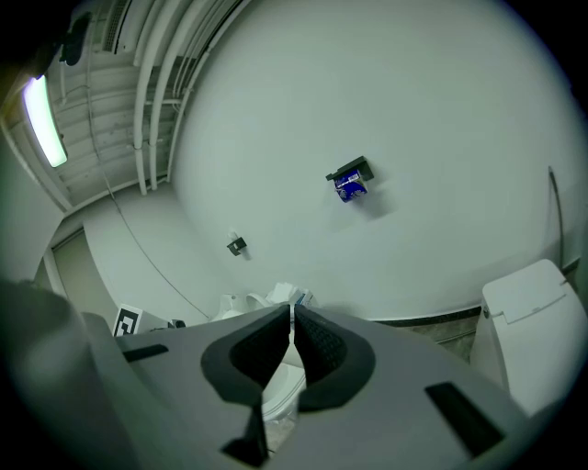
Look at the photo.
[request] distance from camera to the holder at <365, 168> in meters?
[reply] 0.52
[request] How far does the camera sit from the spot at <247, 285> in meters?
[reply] 1.70
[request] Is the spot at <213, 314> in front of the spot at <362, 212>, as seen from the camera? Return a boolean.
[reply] false
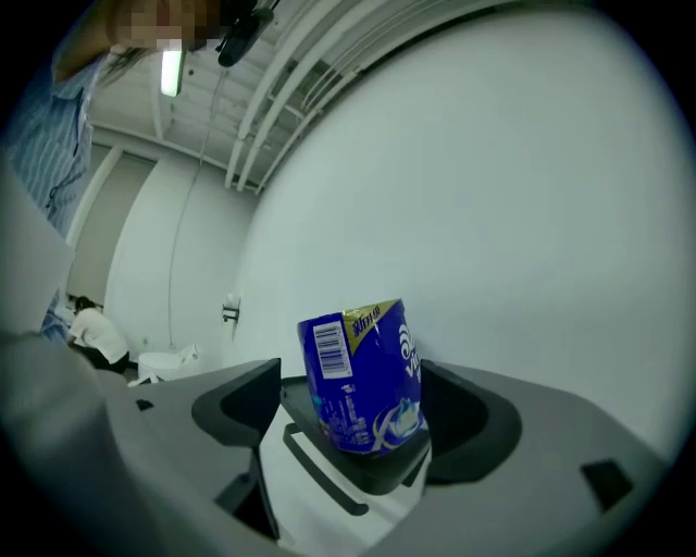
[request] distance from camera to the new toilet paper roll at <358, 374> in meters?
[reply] 0.09
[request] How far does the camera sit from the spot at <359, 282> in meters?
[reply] 0.25
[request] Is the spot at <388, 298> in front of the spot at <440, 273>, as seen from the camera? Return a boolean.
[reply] false
